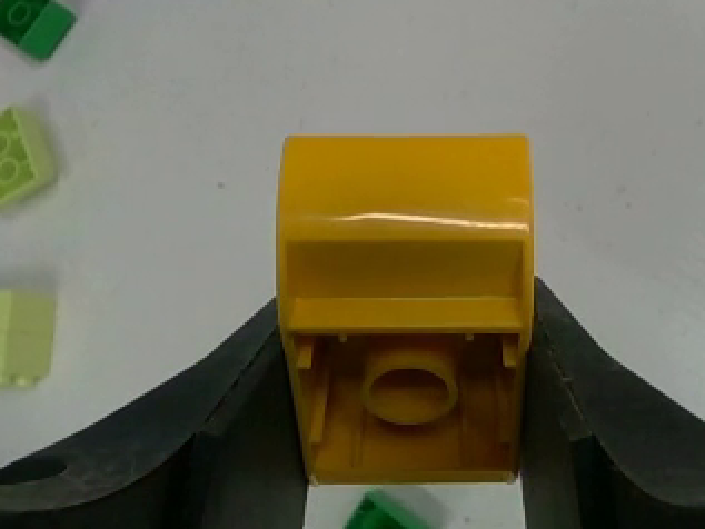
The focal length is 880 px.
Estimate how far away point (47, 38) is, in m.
0.465
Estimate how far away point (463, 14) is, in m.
0.422
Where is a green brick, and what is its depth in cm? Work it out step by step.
Location: (32, 21)
Opposite edges: (1, 0), (62, 41)
Size in pixels = √((62 - 1)² + (41 - 0)²) = 73 px
Real size ≈ 4.0 cm
Distance from the camera = focal length · real size / size in pixels = 880 · 4.0 / 73 = 48.2 cm
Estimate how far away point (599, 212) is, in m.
0.380
